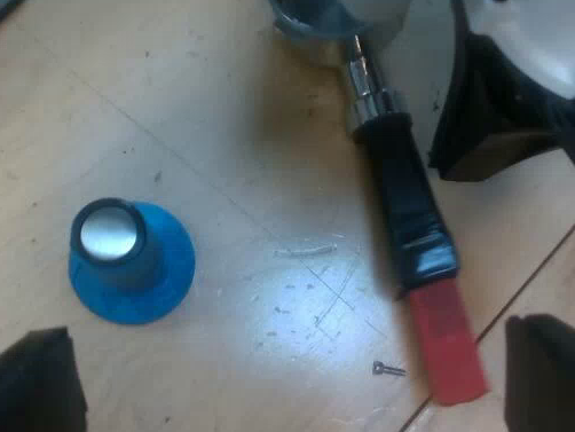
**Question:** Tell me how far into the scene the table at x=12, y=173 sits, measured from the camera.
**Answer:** 0.293 meters

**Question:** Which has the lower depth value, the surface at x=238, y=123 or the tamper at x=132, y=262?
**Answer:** the tamper at x=132, y=262

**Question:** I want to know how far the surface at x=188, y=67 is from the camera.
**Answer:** 0.309 meters

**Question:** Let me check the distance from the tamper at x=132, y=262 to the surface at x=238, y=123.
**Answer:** 0.102 meters

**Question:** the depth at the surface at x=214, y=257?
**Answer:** 0.294 meters

